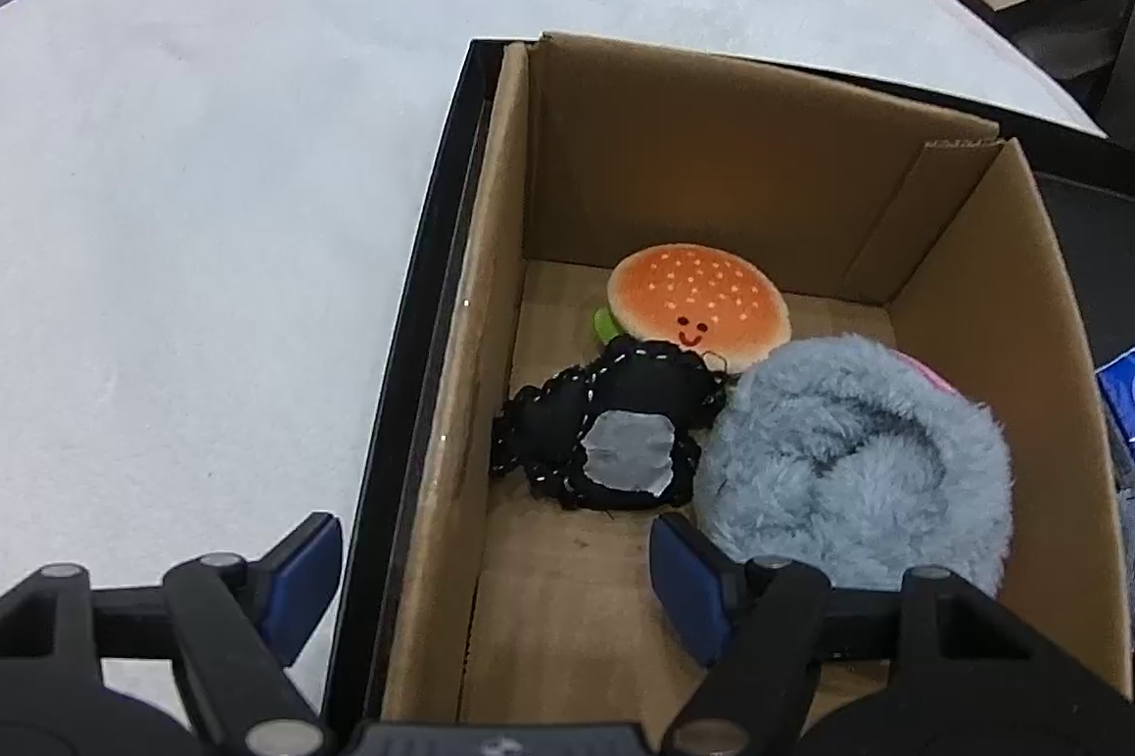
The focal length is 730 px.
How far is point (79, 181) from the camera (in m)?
0.303
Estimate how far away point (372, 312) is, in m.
0.255
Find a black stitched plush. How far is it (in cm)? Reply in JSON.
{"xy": [605, 443], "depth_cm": 18.6}
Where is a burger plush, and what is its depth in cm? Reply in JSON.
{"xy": [692, 301], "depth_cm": 19.8}
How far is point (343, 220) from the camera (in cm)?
27.8
